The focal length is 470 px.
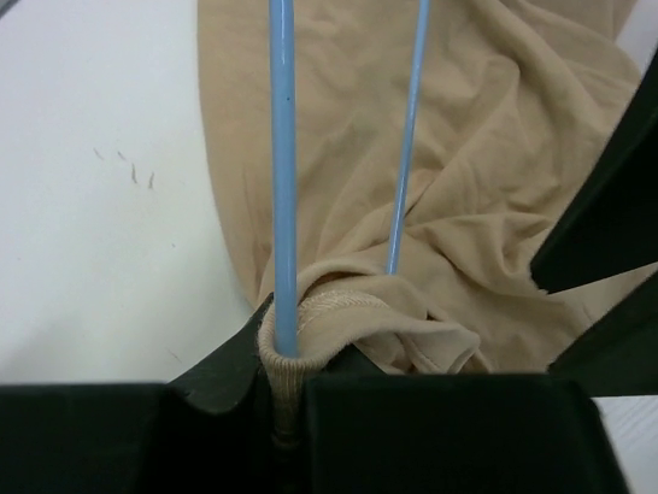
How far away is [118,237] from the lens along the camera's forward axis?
377mm

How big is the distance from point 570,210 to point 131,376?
0.33 metres

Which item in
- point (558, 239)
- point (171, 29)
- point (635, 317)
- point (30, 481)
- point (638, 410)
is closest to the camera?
point (30, 481)

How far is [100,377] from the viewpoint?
0.36 meters

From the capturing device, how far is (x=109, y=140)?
15.40 inches

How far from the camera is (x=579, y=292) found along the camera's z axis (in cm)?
27.6

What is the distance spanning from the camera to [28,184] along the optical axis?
39.7cm

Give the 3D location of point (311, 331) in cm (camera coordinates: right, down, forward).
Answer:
(-0.4, 1.9, 10.6)

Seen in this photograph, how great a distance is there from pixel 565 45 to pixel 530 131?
6.7cm

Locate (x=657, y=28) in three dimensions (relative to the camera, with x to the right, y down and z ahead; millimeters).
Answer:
(233, -155, 336)

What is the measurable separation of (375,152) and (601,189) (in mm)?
213

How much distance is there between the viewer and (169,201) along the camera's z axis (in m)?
0.38

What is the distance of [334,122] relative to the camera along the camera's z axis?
0.36 metres

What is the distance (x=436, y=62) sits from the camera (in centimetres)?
33.3

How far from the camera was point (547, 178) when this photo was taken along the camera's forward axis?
0.31m

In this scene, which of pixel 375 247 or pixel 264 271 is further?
pixel 264 271

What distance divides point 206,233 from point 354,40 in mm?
185

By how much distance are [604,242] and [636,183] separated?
0.073 feet

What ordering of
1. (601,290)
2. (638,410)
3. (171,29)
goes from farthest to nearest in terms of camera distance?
(171,29), (638,410), (601,290)

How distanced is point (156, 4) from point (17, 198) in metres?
0.21

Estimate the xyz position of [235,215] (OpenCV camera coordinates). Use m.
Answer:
(-0.071, -0.024, 0.354)

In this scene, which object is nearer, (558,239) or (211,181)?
(558,239)
